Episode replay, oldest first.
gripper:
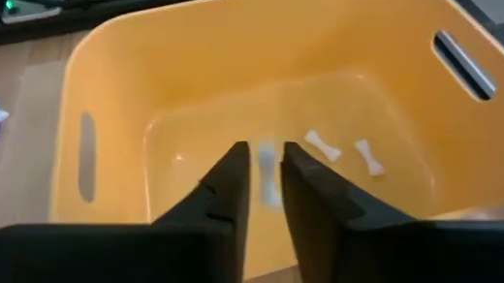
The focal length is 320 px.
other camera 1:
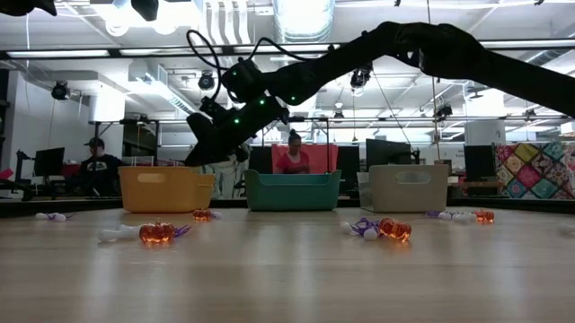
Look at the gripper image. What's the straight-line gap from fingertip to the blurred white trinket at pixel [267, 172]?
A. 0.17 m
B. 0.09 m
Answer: B
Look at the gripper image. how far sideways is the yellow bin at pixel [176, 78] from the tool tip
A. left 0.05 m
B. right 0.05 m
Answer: A
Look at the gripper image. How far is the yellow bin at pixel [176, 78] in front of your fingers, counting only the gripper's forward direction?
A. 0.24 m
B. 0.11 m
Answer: B
